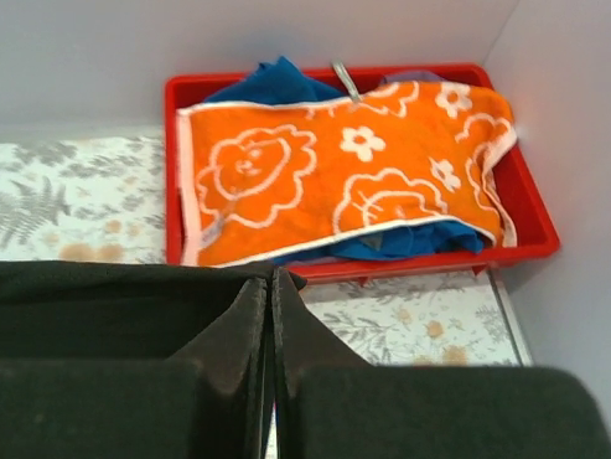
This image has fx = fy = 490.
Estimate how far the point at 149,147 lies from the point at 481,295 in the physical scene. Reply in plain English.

My estimate is 47.3 cm.

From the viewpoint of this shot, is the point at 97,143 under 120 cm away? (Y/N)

Y

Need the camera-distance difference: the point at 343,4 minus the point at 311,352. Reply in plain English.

The point at 343,4 is 48.4 cm farther back.

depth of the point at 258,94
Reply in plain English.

It's about 61.0 cm away.

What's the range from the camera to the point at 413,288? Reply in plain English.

About 60.3 cm.

